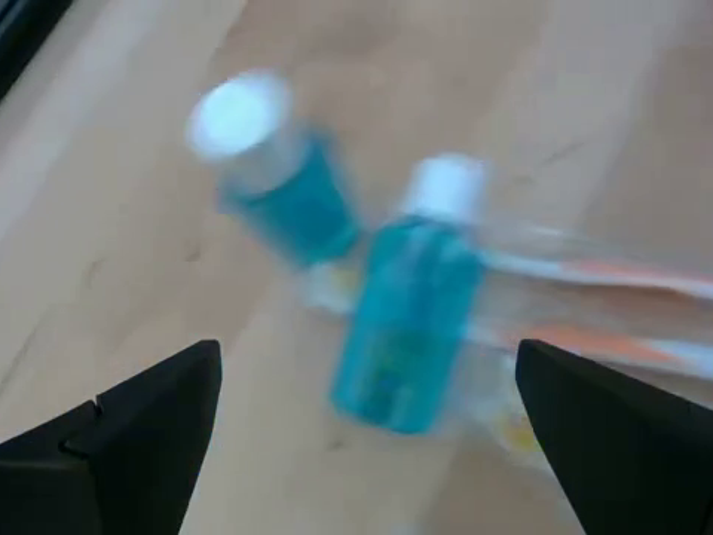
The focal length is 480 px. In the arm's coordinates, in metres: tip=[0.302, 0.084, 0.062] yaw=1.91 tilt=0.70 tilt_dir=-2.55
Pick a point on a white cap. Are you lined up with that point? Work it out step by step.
White cap: at (245, 140)
Spot straight below the gripper: (385, 378)
Gap right in the picture: about -0.025 m
Gap up in the picture: about 0.047 m
Picture right, in the arm's axes = (cos(yaw), sin(yaw)) = (cos(1.91), sin(1.91)) = (-0.333, 0.943)
Picture up, in the arm's axes = (-sin(yaw), cos(yaw)) = (-0.943, -0.333)
Move = gap right * picture right + gap up * picture up = -0.025 * (-0.333, 0.943) + 0.047 * (-0.943, -0.333) = (-0.036, -0.039) m
Goal = tip + move = (0.302, 0.084) + (-0.036, -0.039) = (0.266, 0.045) m
Distance to move = sqrt((-0.036)^2 + (-0.039)^2) = 0.053 m
Lined up (within 0.02 m)? 0.053 >= 0.02, so no
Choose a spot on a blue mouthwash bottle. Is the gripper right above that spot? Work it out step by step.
Blue mouthwash bottle: at (424, 268)
Spot straight below the gripper: (385, 378)
Gap right in the picture: about 0.014 m
Gap up in the picture: about 0.032 m
Picture right, in the arm's axes = (cos(yaw), sin(yaw)) = (cos(1.91), sin(1.91)) = (-0.333, 0.943)
Picture up, in the arm's axes = (-sin(yaw), cos(yaw)) = (-0.943, -0.333)
Move = gap right * picture right + gap up * picture up = 0.014 * (-0.333, 0.943) + 0.032 * (-0.943, -0.333) = (-0.035, 0.003) m
Goal = tip + move = (0.302, 0.084) + (-0.035, 0.003) = (0.267, 0.087) m
Distance to move = sqrt((-0.035)^2 + 0.003^2) = 0.035 m
Lined up (within 0.02 m)? 0.035 >= 0.02, so no
